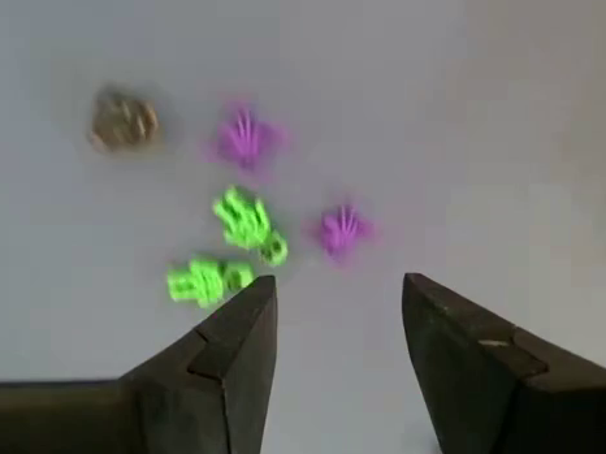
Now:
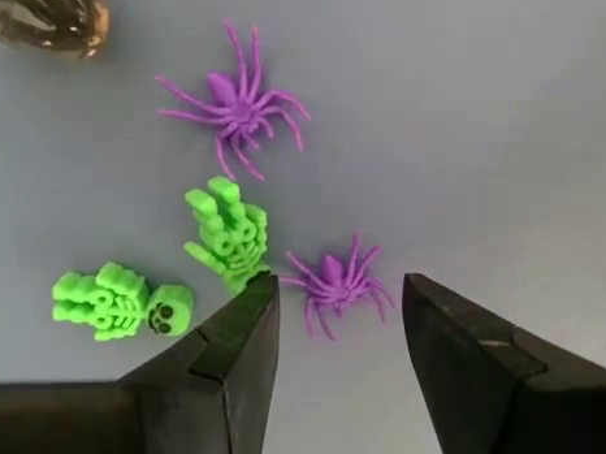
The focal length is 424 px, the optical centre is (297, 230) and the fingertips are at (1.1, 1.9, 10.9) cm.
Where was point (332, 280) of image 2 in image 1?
[332, 231]
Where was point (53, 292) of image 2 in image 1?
[168, 282]
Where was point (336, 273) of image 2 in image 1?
[334, 226]
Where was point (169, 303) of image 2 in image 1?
[236, 271]
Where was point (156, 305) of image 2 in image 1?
[230, 274]
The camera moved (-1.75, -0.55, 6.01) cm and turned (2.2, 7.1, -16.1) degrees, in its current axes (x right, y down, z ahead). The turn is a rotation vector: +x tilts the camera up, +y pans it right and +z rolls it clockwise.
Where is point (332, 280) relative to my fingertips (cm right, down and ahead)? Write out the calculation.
In image 1: (332, 231)
Lens distortion: small
Without the rotation = (332, 231) rotated by (-2.2, -7.1, 16.1) degrees = (276, 249)
Parallax in x = 276 - 332 = -56 px
Pixels from centre = 276 - 297 = -21 px
Depth = (focal length * move right - pixels from centre * move ahead) / parallax = (424 * (-1.75) - (-21) * 6.01) / (-56) = (-742 - (-126.21)) / (-56) = -615.79 / (-56) = 11.0 cm
Right of the camera = (x - centre x) * depth / focal length = (332 - 297) * 11.0 / 424 = 0.9 cm
Down from the camera = (y - centre y) * depth / focal length = (280 - 230) * 11.0 / 424 = 1.3 cm
Offset = (right, down, depth) - fingertips = (0.9, 1.3, 11.0) - (1.1, 1.9, 10.9) = (-0.2, -0.6, 0.1) cm
Would closing now pinch that exact spot? yes
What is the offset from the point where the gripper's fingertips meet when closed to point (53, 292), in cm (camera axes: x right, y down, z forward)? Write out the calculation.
In image 1: (168, 282)
Lens distortion: small
Without the rotation = (168, 282) rotated by (-2.2, -7.1, 16.1) degrees = (96, 254)
Parallax in x = 96 - 53 = 43 px
Pixels from centre = 96 - 297 = -201 px
Depth = (focal length * move right - pixels from centre * move ahead) / parallax = (424 * (-1.75) - (-201) * 6.01) / 43 = (-742 - (-1208.01)) / 43 = 466.01 / 43 = 10.8 cm
Right of the camera = (x - centre x) * depth / focal length = (53 - 297) * 10.8 / 424 = -6.2 cm
Down from the camera = (y - centre y) * depth / focal length = (292 - 230) * 10.8 / 424 = 1.6 cm
Offset = (right, down, depth) - fingertips = (-6.2, 1.6, 10.8) - (1.1, 1.9, 10.9) = (-7.3, -0.3, -0.1) cm
Would closing now pinch that exact spot? no
